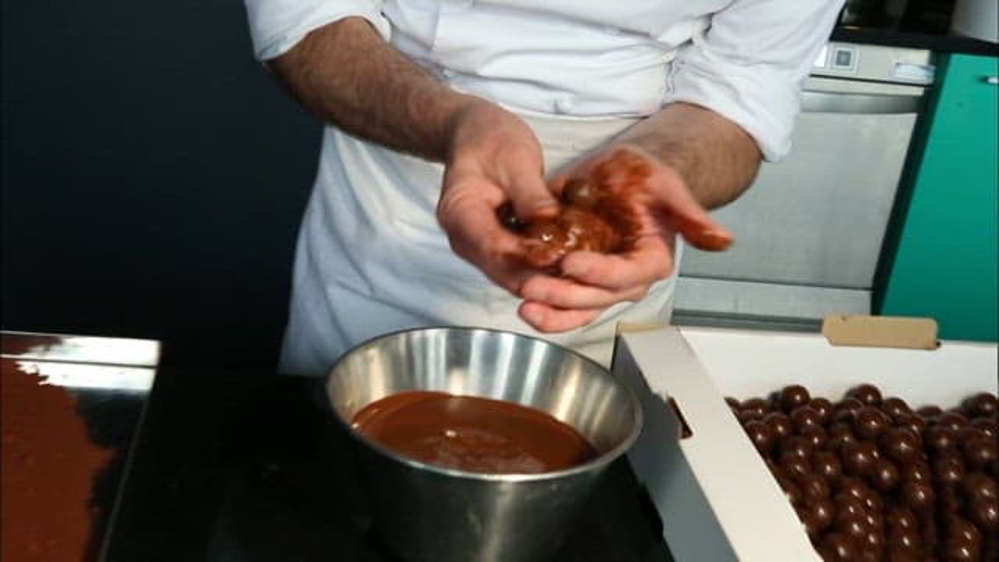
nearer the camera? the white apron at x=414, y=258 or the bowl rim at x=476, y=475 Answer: It's the bowl rim.
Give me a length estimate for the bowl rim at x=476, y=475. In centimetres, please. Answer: I'd say 20.4 cm.
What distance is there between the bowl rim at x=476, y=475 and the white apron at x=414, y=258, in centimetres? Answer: Looks like 43.1 cm.
